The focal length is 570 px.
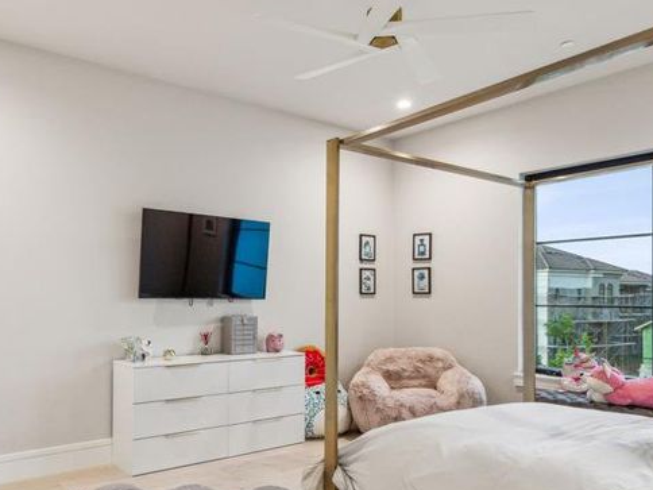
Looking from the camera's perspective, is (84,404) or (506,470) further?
(84,404)

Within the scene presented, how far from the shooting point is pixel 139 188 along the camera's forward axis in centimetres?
407

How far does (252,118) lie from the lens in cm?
484

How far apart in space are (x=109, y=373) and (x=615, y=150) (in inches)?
154

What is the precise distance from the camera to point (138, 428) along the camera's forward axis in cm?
355

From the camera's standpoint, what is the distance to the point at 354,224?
18.0 ft

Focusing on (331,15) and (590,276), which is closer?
(331,15)

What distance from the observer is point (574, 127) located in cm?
464

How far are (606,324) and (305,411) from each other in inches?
94.4

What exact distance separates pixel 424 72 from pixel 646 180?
2288 millimetres

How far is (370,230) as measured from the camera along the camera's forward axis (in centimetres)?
565

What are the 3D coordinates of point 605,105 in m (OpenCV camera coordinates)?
(1.98, -0.98, 4.47)

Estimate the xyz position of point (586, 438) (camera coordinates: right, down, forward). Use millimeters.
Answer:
(991, 753, 2293)

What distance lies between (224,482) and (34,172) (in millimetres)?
2333

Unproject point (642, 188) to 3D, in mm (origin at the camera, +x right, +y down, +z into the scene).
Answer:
(2281, -395, 4520)

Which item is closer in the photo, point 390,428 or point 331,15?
point 390,428

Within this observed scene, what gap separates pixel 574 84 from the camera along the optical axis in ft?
15.2

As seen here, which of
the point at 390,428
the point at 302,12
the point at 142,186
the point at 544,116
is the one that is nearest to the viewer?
the point at 390,428

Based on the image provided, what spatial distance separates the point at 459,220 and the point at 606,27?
2007 mm

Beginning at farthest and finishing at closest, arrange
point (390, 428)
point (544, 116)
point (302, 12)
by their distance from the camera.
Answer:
point (544, 116) → point (302, 12) → point (390, 428)

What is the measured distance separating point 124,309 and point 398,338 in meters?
2.81

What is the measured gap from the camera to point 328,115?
17.1ft

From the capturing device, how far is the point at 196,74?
4157 mm
